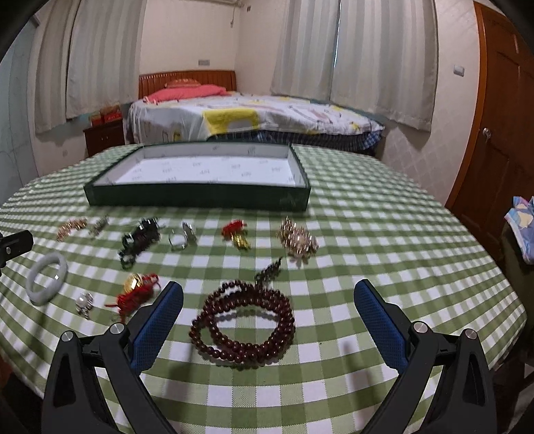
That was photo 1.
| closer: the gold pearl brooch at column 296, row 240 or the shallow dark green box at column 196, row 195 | The gold pearl brooch. |
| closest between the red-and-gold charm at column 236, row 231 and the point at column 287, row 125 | The red-and-gold charm at column 236, row 231. |
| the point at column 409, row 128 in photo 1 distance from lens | 1.238 m. |
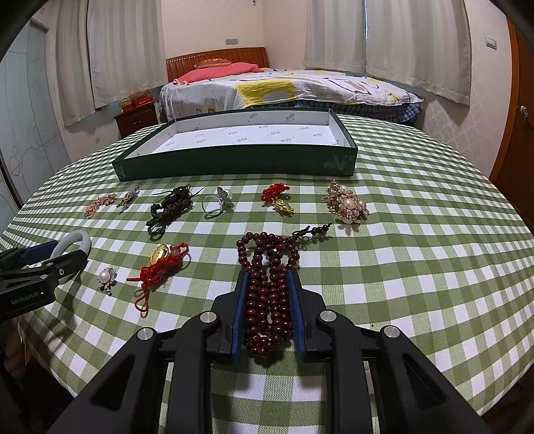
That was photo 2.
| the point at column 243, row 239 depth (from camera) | 0.150 m. |
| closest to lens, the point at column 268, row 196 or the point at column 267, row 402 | The point at column 267, row 402. |
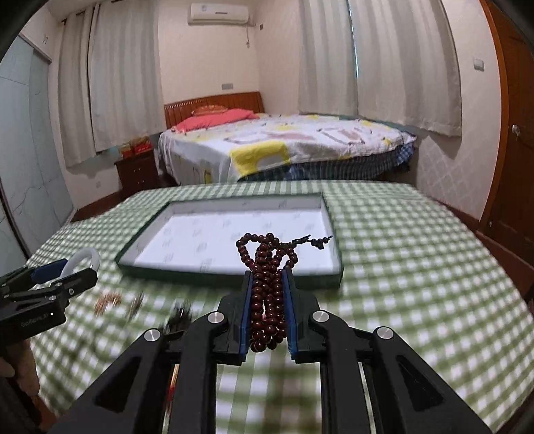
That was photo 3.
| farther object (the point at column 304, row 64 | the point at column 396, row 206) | The point at column 304, row 64. |
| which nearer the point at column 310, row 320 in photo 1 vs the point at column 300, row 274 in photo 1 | The point at column 310, row 320 in photo 1. |
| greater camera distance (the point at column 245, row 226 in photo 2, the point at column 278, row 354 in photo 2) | The point at column 245, row 226 in photo 2. |
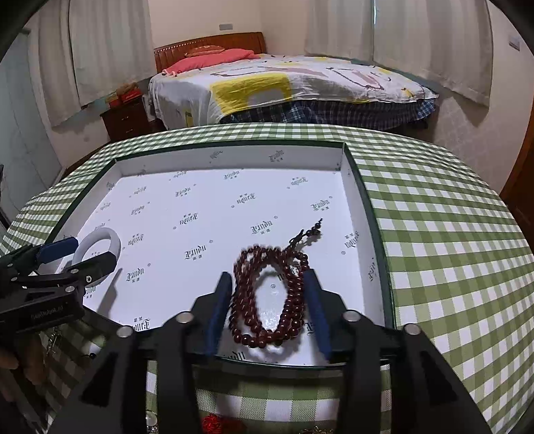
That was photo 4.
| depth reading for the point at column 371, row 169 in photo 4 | 0.237 m. |
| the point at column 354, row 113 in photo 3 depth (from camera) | 1.604 m. |
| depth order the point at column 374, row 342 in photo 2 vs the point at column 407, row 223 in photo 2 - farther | The point at column 407, row 223 in photo 2. |
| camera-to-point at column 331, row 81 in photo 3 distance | 1.602 m. |
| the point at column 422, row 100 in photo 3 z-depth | 1.017 m. |
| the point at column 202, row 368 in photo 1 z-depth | 0.102 m. |
